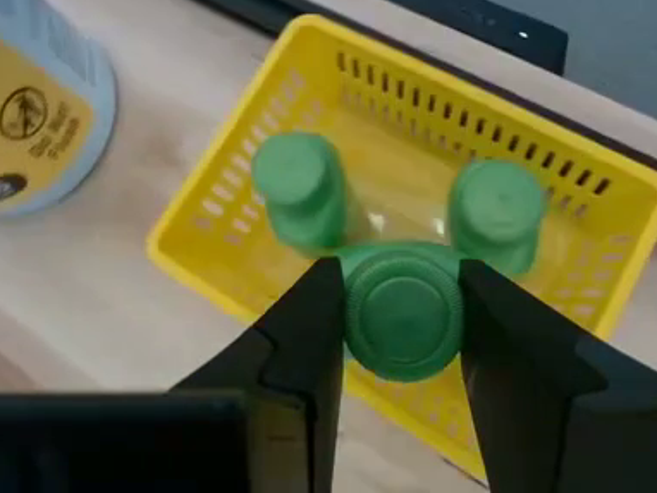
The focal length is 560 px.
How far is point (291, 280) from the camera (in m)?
0.246
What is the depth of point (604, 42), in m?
1.139
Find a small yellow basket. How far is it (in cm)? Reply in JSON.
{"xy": [410, 122], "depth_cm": 24.0}
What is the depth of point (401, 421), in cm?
17.0
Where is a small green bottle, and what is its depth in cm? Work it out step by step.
Position in the image: (497, 200)
Endpoints: (448, 208), (538, 225)
Size in pixels = √((538 − 448)² + (225 − 208)²) = 92 px
Physical size ≈ 2.4 cm
Depth = focal length × physical size / size in pixels = 560 × 2.4 / 92 = 14.6 cm
